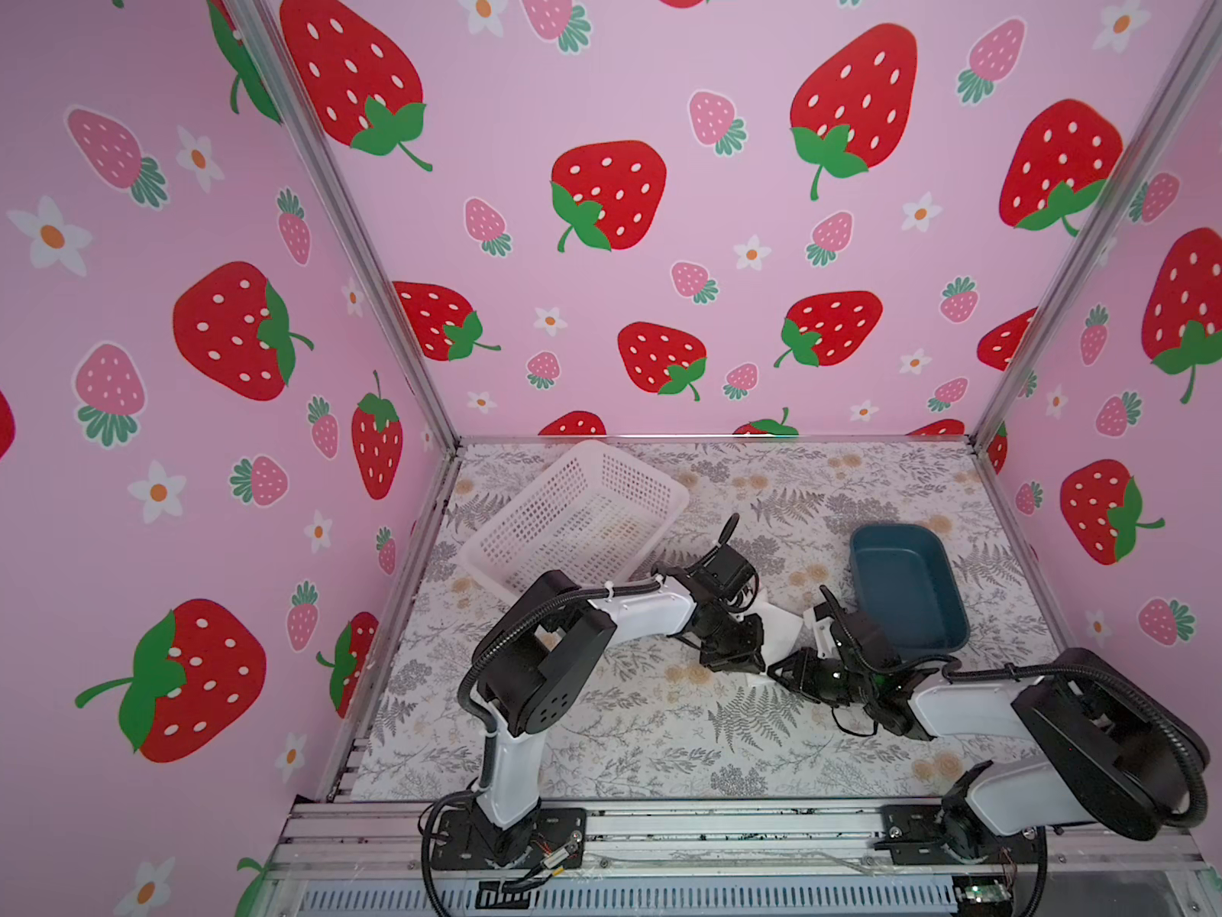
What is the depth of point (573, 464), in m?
1.09
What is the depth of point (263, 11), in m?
0.70
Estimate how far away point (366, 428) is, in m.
0.97
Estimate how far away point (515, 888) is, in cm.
72.7
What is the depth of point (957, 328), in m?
1.07
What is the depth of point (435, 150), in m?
0.84
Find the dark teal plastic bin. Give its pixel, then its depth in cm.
(904, 577), 101.0 cm
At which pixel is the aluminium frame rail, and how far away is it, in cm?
(552, 846), 73.9 cm
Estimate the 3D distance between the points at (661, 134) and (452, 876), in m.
1.07
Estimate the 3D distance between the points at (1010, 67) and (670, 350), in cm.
66.2
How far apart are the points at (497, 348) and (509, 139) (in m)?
0.39
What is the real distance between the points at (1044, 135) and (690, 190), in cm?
53.2
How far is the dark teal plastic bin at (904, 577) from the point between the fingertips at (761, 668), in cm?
32.5
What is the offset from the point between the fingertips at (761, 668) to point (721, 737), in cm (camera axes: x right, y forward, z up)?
-6.7, -5.0, -9.0
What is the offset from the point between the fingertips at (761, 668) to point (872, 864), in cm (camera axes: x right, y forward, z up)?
12.6, -15.9, -20.9
